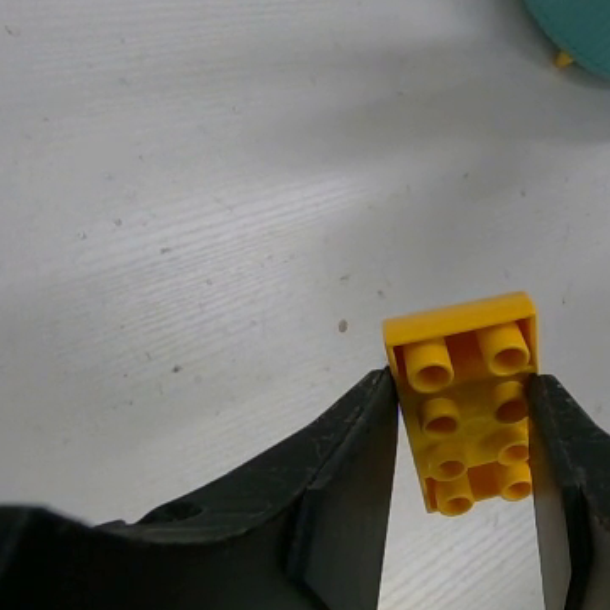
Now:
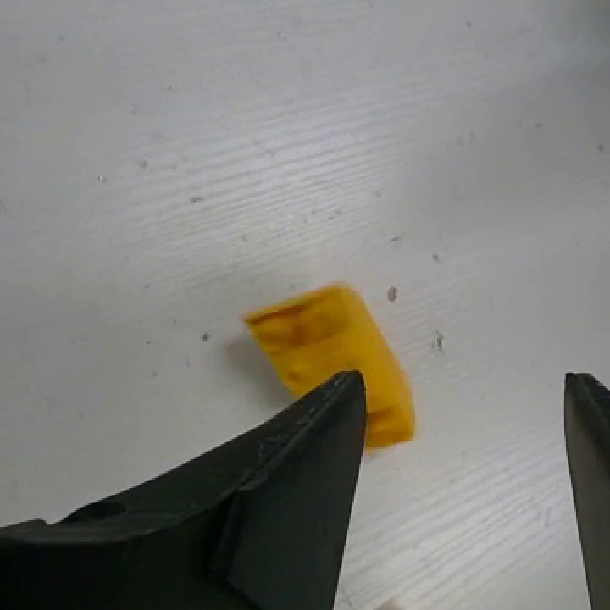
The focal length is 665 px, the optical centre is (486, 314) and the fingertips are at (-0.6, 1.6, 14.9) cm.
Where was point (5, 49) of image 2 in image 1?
out of view
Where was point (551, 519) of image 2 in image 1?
[500, 522]
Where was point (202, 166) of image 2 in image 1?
[169, 222]
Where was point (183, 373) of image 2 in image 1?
[157, 402]
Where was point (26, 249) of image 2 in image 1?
[16, 298]
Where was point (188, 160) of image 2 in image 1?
[157, 217]
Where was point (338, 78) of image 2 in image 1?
[286, 143]
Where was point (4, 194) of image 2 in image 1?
out of view
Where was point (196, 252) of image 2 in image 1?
[166, 295]
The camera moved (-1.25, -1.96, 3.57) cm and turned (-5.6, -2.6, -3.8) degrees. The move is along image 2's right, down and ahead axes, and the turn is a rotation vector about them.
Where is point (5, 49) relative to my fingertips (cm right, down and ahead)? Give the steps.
Same point in image 1: out of view, so can't triangulate
Estimated depth ~ 21.2 cm
Right of the camera ~ -15.5 cm
Down from the camera ~ -8.6 cm
Offset = (right, down, depth) - fingertips = (-15.5, -8.6, 21.2) - (-0.6, 1.6, 14.9) = (-14.9, -10.2, 6.3) cm
Between the fingers? no
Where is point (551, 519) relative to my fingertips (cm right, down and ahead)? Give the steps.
Same point in image 1: (500, 522)
Lens distortion: small
With the camera's turn undone = (500, 522) rotated by (5.6, 2.6, 3.8) degrees = (518, 454)
Parallax in y = 454 - 519 = -65 px
Pixels from centre = 454 - 314 = 140 px
Depth = (focal length * move down - pixels from centre * move ahead) / parallax = (665 * (-1.96) - 140 * 3.57) / (-65) = (-1303.4 - 499.8) / (-65) = -1803.2 / (-65) = 27.7 cm
Right of the camera = (x - centre x) * depth / focal length = (551 - 486) * 27.7 / 665 = 2.7 cm
Down from the camera = (y - centre y) * depth / focal length = (519 - 314) * 27.7 / 665 = 8.5 cm
Offset = (right, down, depth) - fingertips = (2.7, 8.5, 27.7) - (-0.6, 1.6, 14.9) = (3.3, 6.9, 12.8) cm
Between the fingers? no
